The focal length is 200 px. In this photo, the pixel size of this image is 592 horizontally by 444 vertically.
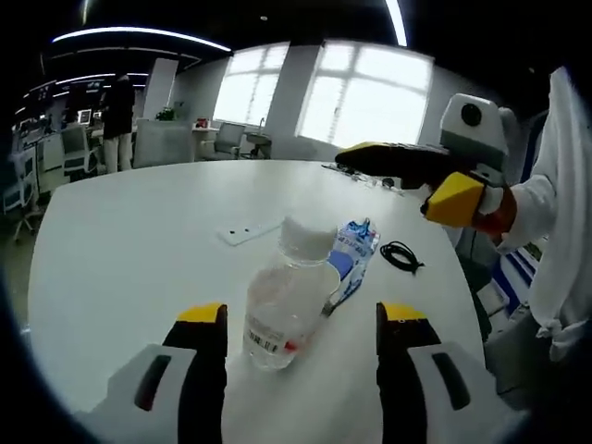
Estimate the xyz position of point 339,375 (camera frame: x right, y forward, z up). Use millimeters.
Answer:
(43, 173, -182)

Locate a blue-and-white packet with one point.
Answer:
(354, 252)

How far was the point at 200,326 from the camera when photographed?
7.7 cm

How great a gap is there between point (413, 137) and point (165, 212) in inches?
101.73

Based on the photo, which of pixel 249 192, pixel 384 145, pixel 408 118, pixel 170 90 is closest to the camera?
pixel 384 145

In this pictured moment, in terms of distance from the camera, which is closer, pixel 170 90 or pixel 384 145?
pixel 384 145

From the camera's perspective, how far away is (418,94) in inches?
70.19

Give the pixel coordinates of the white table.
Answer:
(139, 250)

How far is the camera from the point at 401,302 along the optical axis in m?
0.315

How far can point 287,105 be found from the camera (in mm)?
2736

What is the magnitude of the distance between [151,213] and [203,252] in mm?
192

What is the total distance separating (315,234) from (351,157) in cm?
7.4

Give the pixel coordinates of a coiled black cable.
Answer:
(400, 254)

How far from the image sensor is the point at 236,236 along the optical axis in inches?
14.82

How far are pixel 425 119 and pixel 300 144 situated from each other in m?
1.851

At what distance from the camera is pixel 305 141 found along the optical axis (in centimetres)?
274.5

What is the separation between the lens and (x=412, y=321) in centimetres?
7.8

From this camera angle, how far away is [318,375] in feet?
0.556

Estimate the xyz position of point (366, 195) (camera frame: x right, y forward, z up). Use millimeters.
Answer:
(362, 1046, 140)

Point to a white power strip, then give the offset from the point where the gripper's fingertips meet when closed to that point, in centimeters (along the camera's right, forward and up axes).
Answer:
[248,230], offset (-11.3, 28.3, 2.9)

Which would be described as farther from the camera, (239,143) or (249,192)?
(239,143)

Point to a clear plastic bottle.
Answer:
[285, 301]
